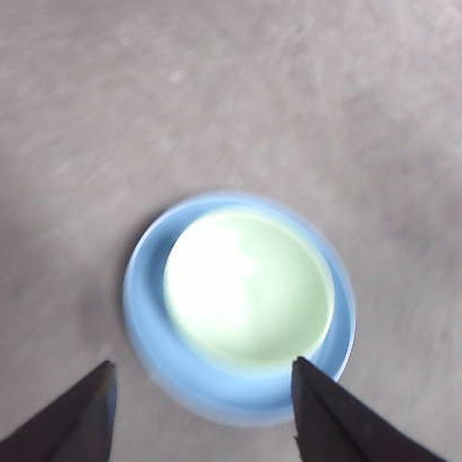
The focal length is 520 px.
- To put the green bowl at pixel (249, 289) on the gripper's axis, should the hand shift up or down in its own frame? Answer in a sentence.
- In the gripper's frame, the vertical direction toward the green bowl at pixel (249, 289) is down.
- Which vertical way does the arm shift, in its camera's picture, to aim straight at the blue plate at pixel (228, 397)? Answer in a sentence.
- In the wrist camera image, pointing straight at the blue plate requires the gripper to move down.
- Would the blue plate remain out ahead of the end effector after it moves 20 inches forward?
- No
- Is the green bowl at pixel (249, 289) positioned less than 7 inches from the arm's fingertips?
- No
